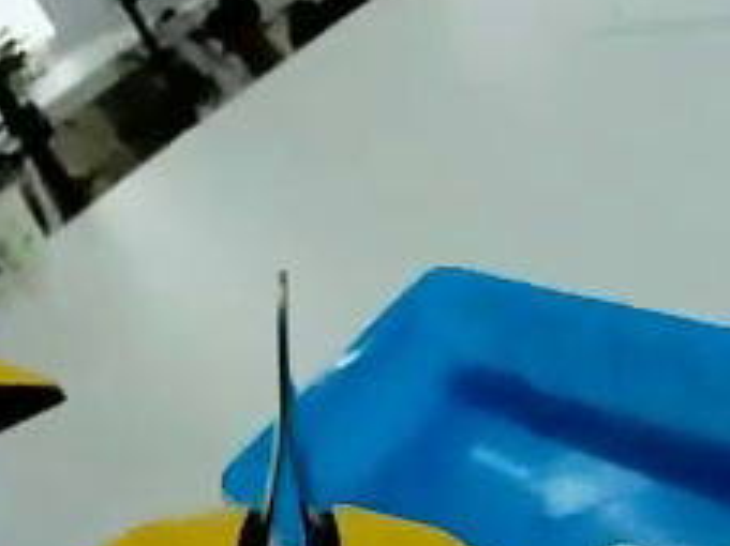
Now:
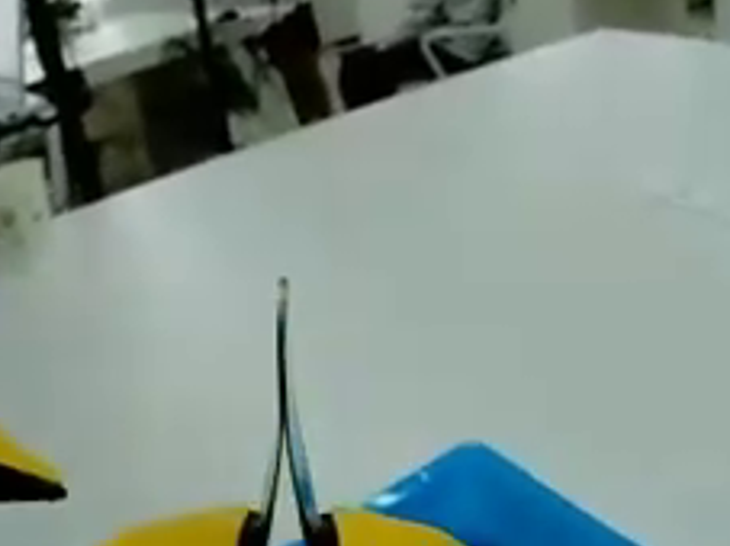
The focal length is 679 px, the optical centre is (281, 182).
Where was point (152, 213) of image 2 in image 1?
[136, 204]
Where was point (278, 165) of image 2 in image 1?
[240, 121]
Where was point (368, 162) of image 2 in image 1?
[323, 90]
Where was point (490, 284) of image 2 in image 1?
[450, 151]
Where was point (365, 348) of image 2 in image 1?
[347, 243]
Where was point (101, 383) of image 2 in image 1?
[121, 356]
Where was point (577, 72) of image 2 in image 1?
out of view
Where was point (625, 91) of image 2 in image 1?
out of view
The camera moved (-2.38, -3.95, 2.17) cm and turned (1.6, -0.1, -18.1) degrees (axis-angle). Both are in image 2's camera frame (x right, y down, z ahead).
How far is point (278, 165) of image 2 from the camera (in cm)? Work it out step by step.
Match in image 1: (240, 121)
Lens distortion: small
Corrected for the turn = (240, 121) rotated by (-1.6, 0.1, 18.1) degrees = (259, 130)
Parallax in y = 130 − 165 = -35 px
Pixels from centre = 130 − 182 = -52 px
Depth = (focal length × move down − pixels from centre × move ahead) / parallax = (679 × (-3.95) − (-52) × 2.17) / (-35) = (-2682.05 − (-112.84)) / (-35) = -2569.21 / (-35) = 73.4 cm
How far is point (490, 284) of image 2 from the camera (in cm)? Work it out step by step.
Match in image 1: (450, 151)
Lens distortion: too large to triangulate
Depth by eye ≈ 43.9 cm
